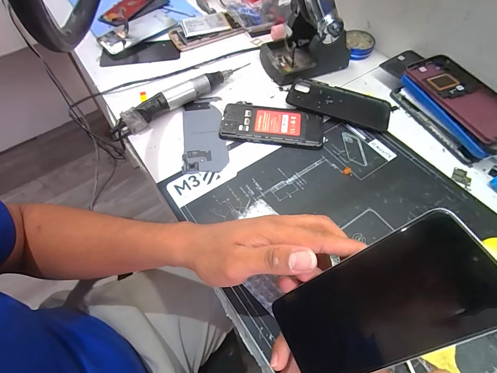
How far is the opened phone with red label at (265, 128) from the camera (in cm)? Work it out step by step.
Edge pixels: (220, 121), (323, 131)
True size ≈ 16.3 cm
Size in the image = sqrt((323 - 220)^2 + (131 - 121)^2) = 103 px
Focal length ≈ 280 px
Depth = focal length * true size / size in the image = 280 * 16.3 / 103 = 44.3 cm
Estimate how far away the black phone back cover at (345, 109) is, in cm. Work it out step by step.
Edge pixels: (288, 90), (389, 118)
True size ≈ 17.0 cm
Size in the image = sqrt((389 - 288)^2 + (118 - 90)^2) = 105 px
Depth = focal length * true size / size in the image = 280 * 17.0 / 105 = 45.3 cm
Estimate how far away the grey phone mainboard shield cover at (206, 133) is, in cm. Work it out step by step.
Edge pixels: (203, 101), (205, 172)
True size ≈ 11.1 cm
Size in the image = sqrt((205 - 203)^2 + (172 - 101)^2) = 71 px
Depth = focal length * true size / size in the image = 280 * 11.1 / 71 = 43.8 cm
